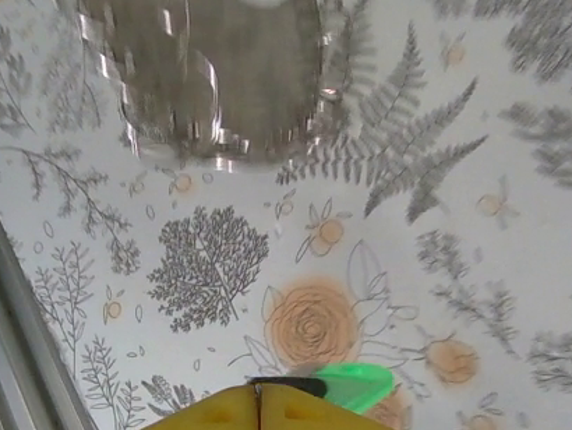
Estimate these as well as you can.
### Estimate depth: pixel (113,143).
The distance from the camera to pixel (113,143) comes out to 29.5 cm.

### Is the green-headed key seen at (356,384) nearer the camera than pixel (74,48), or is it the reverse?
When the green-headed key seen at (356,384) and pixel (74,48) are compared by distance to the camera, the closer is the green-headed key seen at (356,384).

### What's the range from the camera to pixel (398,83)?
From the viewpoint of this photo, pixel (398,83) is 25.8 cm away.

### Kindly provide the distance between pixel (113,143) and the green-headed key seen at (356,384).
Between pixel (113,143) and the green-headed key seen at (356,384), the distance is 17.9 cm.

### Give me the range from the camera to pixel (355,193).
From the viewpoint of this photo, pixel (355,193) is 24.9 cm away.

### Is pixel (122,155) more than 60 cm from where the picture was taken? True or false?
false

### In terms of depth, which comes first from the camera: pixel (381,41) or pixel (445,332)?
Pixel (381,41) and pixel (445,332) differ in depth, and the closer of them is pixel (445,332).

